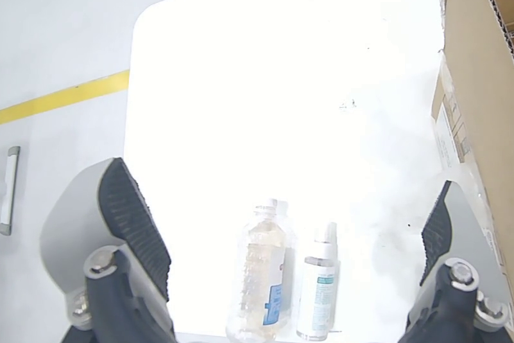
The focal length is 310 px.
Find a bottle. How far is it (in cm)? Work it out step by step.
Position in the image: (257, 292)
Endpoints: (240, 268), (282, 276)
Span in the image = √((282 - 240)² + (276 - 268)²) = 43 px
Physical span ≈ 5.8 cm
Depth = focal length · physical span / span in the image = 310 · 5.8 / 43 = 41.8 cm
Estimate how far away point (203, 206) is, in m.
0.474
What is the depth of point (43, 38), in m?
1.651
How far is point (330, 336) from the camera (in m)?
0.384
